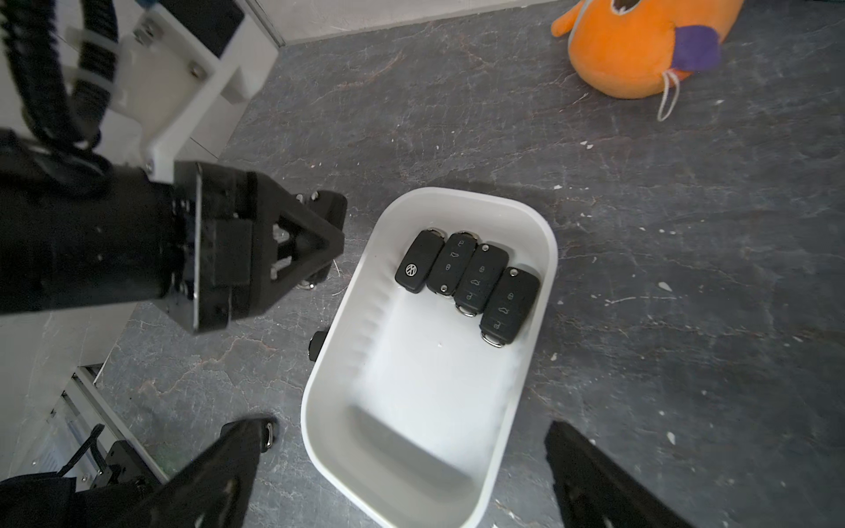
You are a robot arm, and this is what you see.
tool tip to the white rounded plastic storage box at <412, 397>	20.1 centimetres
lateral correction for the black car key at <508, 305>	Right
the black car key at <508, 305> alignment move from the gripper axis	8.9 centimetres right, 5.9 centimetres down
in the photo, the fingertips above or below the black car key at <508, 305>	Below
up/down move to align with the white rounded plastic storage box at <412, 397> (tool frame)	14.5 centimetres down
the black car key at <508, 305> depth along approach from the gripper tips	15.7 centimetres
